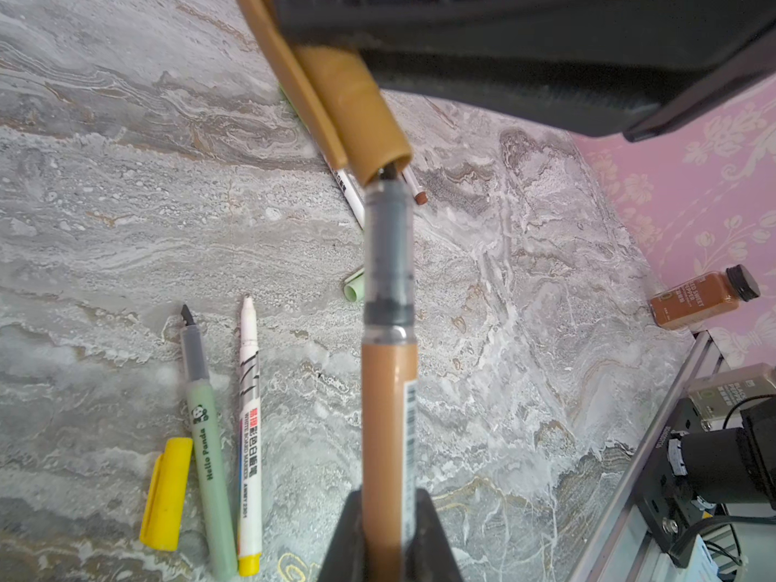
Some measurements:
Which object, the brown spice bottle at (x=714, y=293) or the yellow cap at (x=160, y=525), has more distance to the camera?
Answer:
brown spice bottle
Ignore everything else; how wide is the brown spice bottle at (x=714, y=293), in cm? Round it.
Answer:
5
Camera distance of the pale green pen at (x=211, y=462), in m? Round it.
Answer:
0.17
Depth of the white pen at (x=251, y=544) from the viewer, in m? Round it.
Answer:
0.17
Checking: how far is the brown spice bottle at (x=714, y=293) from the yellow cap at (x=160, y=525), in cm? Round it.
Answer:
60
